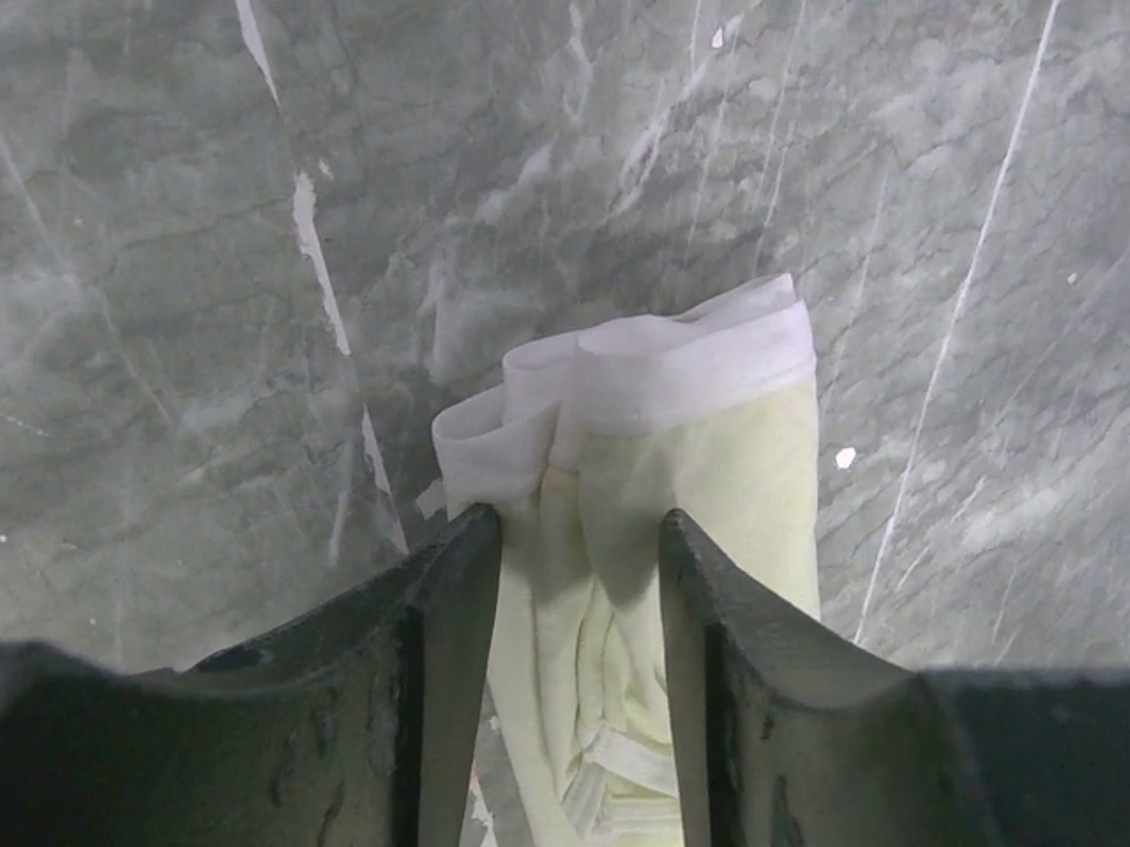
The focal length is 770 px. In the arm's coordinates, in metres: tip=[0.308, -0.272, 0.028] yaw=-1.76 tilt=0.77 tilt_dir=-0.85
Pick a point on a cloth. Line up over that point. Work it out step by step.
Cloth: pixel (648, 419)
Where the gripper would land: (575, 517)
Offset right in the picture ≈ 0.007 m
Offset up in the picture ≈ 0.023 m
Picture right, in the arm's axes = (cos(yaw), sin(yaw)) = (cos(-1.76), sin(-1.76)) = (-0.188, -0.982)
Picture up, in the arm's axes = (-sin(yaw), cos(yaw)) = (0.982, -0.188)
Move = offset right × picture right + offset up × picture up = 0.007 × (-0.188, -0.982) + 0.023 × (0.982, -0.188) = (0.021, -0.011) m
New position = tip + move = (0.308, -0.272) + (0.021, -0.011) = (0.329, -0.283) m
Length of the move = √(0.021² + (-0.011)²) = 0.024 m
Already lined up (within 0.02 m)? 0.024 ≥ 0.02, so no
